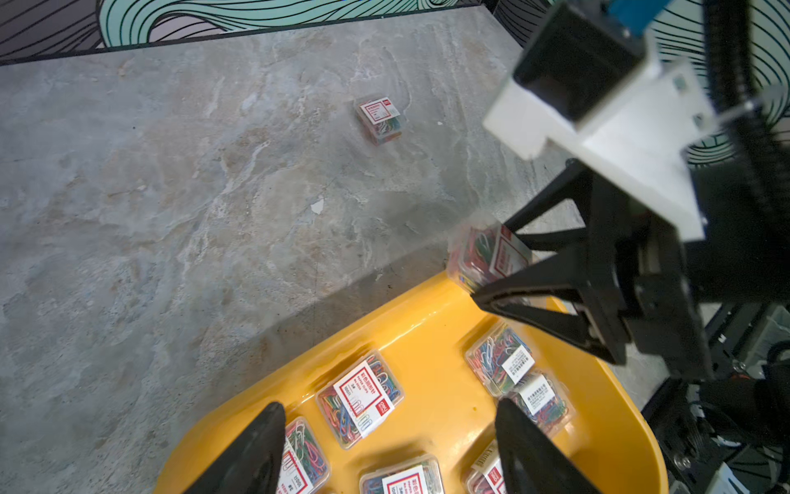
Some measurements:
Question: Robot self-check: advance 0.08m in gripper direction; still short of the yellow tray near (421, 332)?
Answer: Yes.

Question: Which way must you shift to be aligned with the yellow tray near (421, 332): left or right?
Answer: From what I can see, right.

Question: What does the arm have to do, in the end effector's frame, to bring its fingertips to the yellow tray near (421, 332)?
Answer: Go 0.033m right, 0.117m down and 0.166m forward.

